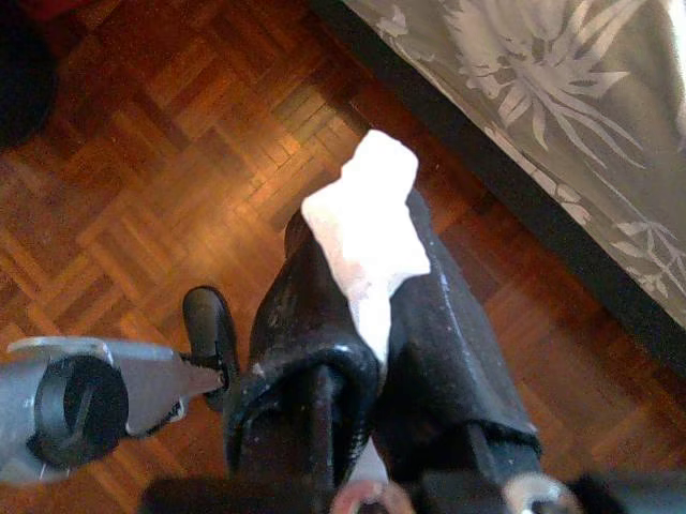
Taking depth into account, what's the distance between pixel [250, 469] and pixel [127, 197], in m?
About 0.722 m
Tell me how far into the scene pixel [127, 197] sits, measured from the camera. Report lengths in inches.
About 27.4 in
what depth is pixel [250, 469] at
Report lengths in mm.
About 65 mm
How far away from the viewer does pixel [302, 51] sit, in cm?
About 69.1 cm
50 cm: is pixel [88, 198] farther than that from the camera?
Yes
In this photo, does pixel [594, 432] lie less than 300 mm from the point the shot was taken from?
No
